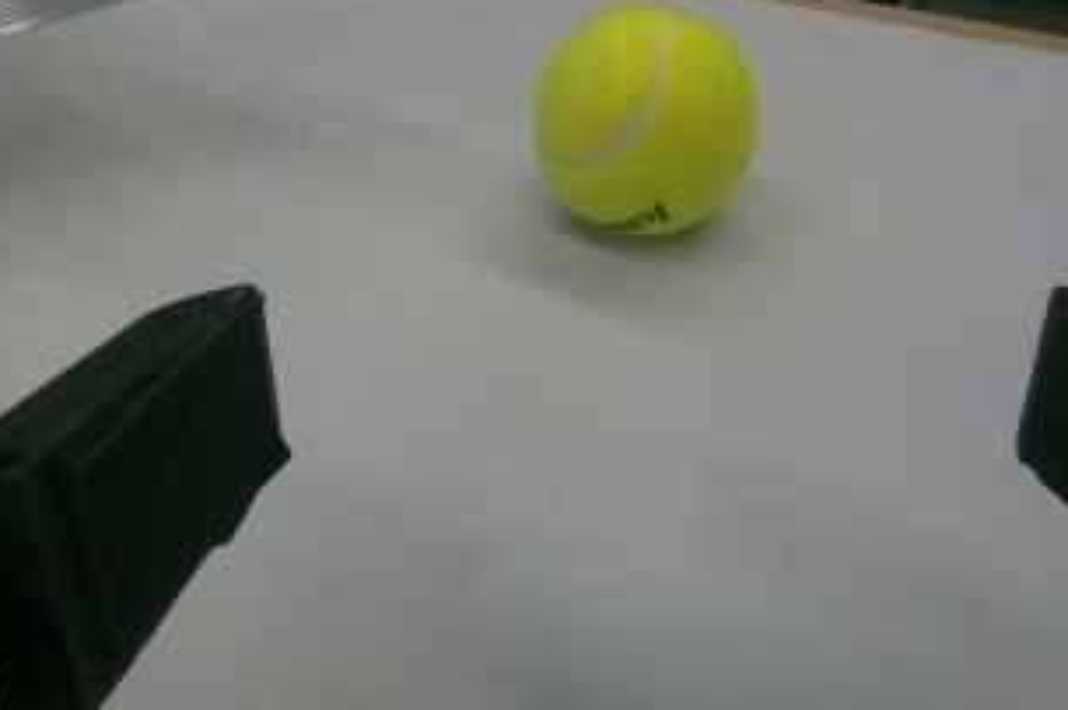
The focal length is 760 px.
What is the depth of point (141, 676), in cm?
13.1
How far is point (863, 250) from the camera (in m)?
0.24
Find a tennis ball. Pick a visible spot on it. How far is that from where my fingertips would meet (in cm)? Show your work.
Where the fingertips would meet: pixel (643, 334), depth ~ 11.2 cm
Tennis ball: pixel (642, 99), depth ~ 19.6 cm
Ahead = object depth - fingertip depth = 19.6 - 11.2 = 8.4 cm
Right of the fingertips ~ 0.6 cm
Down from the fingertips ~ -5.5 cm
Straight-line distance = sqrt(ahead**2 + right**2 + down**2) = sqrt(8.4**2 + 0.6**2 + (-5.5)**2) = 10.1 cm
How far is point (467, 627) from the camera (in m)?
0.14
